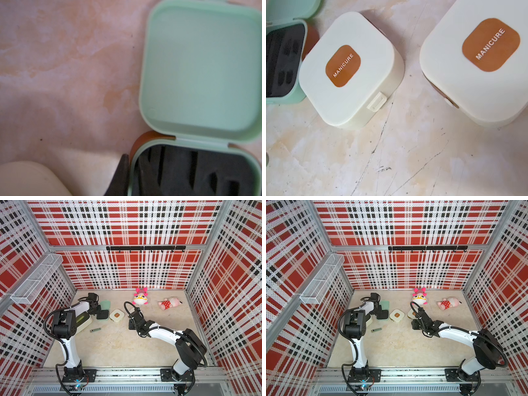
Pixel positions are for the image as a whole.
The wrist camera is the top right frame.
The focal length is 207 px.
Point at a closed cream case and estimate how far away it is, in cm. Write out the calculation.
Pixel: (350, 70)
Edges: (316, 110), (383, 35)
Size in pixels = √((383 - 316)² + (110 - 35)²) = 101 px
Physical size ≈ 10.8 cm
Distance = focal length · physical size / size in pixels = 207 · 10.8 / 101 = 22.1 cm
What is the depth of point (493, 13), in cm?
18.7
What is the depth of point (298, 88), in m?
0.267
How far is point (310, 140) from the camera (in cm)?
26.4
